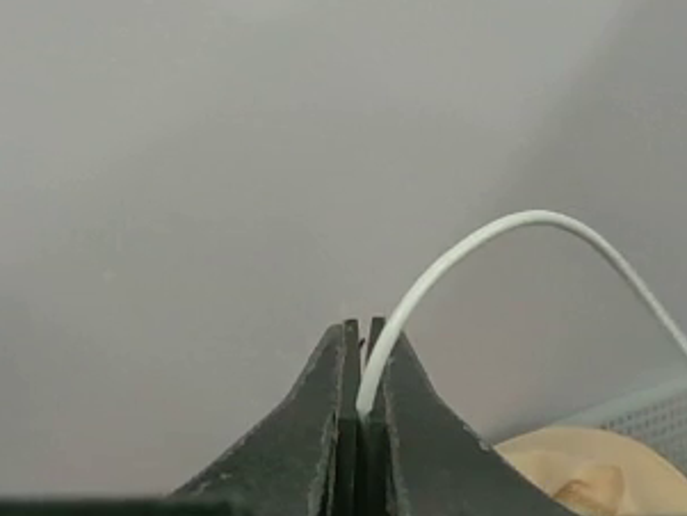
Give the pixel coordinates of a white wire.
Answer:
(446, 265)

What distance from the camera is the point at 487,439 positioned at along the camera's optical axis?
0.857 metres

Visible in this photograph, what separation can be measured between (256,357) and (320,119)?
0.203 metres

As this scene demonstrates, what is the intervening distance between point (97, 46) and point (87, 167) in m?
0.083

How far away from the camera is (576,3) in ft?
2.163

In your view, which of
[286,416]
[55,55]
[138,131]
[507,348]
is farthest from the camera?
[507,348]

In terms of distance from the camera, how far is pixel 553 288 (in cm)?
79.2

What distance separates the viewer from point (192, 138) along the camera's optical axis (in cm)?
61.7

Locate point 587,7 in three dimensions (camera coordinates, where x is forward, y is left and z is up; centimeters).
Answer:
(66.5, -18.5, 18.9)

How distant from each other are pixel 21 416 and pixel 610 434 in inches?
18.84

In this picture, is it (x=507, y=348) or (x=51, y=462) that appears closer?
(x=51, y=462)

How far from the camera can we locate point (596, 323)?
0.831m

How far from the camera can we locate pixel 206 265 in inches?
26.31

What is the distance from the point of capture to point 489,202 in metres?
0.724

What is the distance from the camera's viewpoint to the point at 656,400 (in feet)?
2.885

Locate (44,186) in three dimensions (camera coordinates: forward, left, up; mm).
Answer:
(601, 199, 48)

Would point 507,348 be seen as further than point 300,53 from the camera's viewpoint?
Yes

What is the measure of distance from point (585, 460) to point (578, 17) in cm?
34.5
